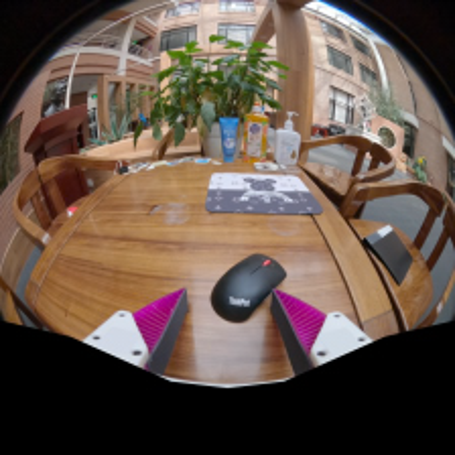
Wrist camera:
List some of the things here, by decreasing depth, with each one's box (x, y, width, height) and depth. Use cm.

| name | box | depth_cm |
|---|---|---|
| white pump bottle | [274, 112, 27, 53] | 54.6 |
| blue tube | [219, 118, 21, 44] | 52.8 |
| yellow liquid bottle | [244, 104, 26, 58] | 50.7 |
| gray mouse pad | [205, 173, 118, 42] | 40.7 |
| black computer mouse | [211, 254, 75, 69] | 18.0 |

